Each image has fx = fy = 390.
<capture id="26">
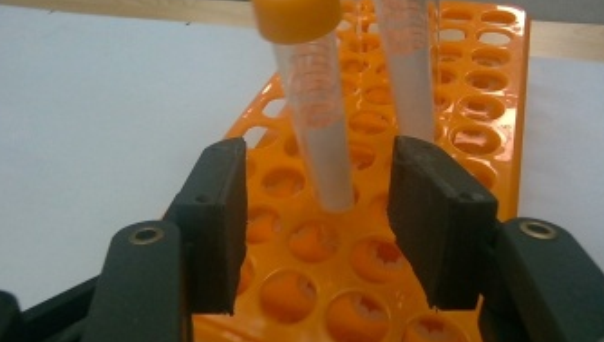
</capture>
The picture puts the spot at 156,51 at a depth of 14.0 inches.
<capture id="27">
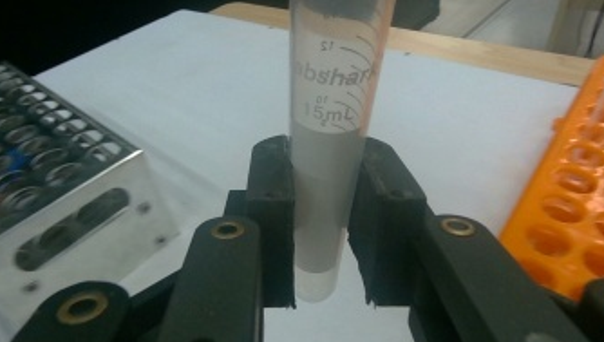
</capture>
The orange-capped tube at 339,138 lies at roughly 3.0 inches from the camera.
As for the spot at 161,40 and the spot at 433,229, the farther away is the spot at 161,40.
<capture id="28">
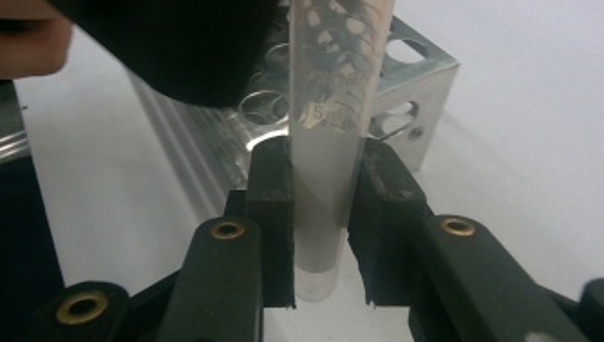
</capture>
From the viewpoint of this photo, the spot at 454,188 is 8.6 inches away.
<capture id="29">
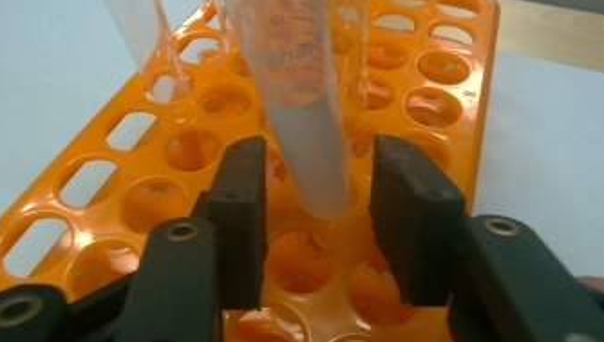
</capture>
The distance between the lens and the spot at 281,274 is 4.2 inches.
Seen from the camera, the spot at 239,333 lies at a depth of 3.7 inches.
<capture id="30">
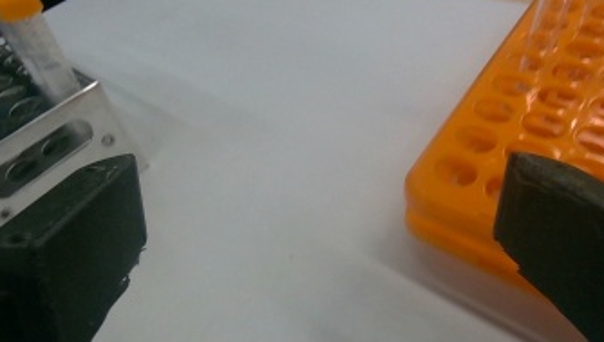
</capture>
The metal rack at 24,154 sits 8.8 inches from the camera.
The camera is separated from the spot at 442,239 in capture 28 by 2.8 inches.
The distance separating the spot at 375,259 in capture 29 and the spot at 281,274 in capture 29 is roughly 1.0 inches.
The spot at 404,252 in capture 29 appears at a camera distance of 3.1 inches.
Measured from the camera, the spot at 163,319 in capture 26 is 2.1 inches away.
